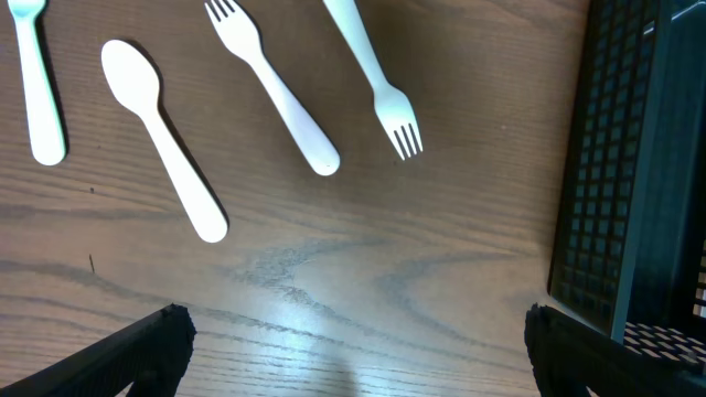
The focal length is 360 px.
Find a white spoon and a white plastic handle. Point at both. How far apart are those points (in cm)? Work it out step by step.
White spoon: at (130, 75), depth: about 26.2 cm
White plastic handle: at (206, 216), depth: about 26.6 cm
Offset across the image: about 11.8 cm
Depth offset = 26.6 - 26.2 = 0.4 cm
Straight-line distance = sqrt(offset across the image^2 + depth offset^2) = sqrt(11.8^2 + 0.4^2) = 11.8 cm
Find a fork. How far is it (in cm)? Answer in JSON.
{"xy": [234, 25], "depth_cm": 26.4}
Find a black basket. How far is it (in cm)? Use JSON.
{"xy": [629, 270], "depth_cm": 19.9}
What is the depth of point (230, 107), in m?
0.269
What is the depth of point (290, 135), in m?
0.271
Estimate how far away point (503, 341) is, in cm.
28.0
